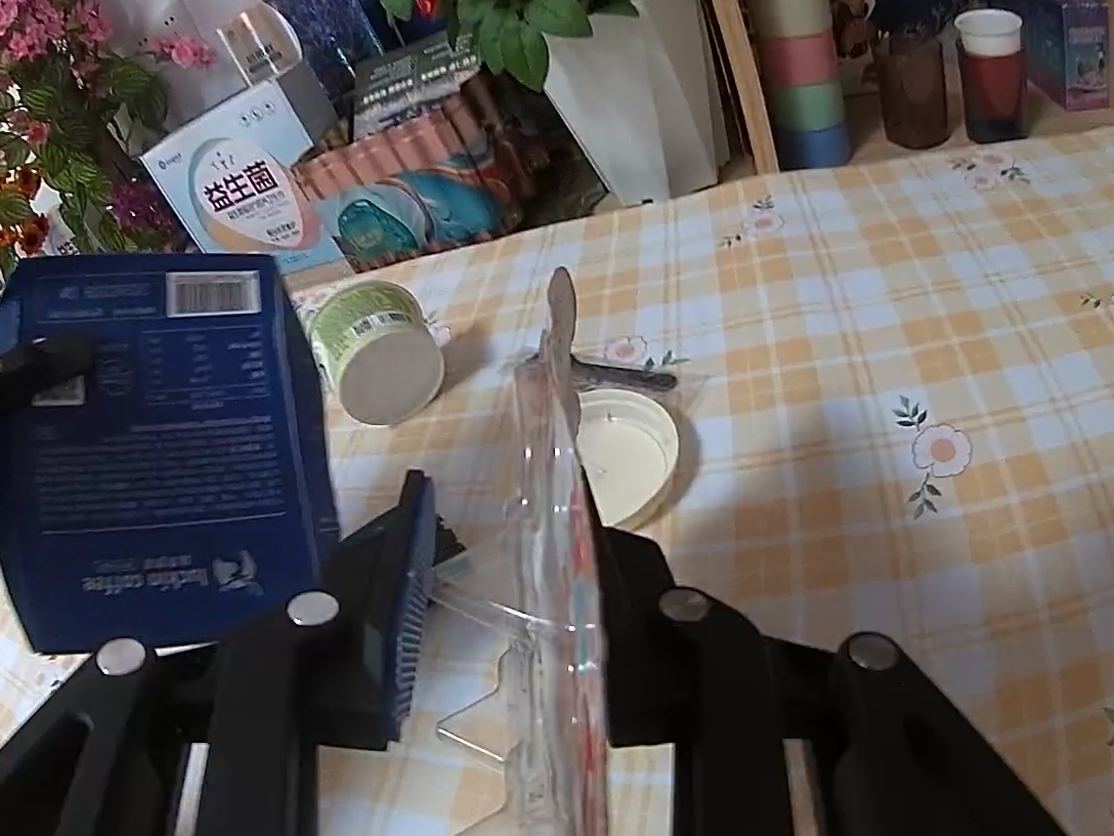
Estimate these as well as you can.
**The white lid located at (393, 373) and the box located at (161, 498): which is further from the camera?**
The white lid

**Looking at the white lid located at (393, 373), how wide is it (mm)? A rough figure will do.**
About 69 millimetres

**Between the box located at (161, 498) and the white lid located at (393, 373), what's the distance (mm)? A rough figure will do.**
About 192 millimetres

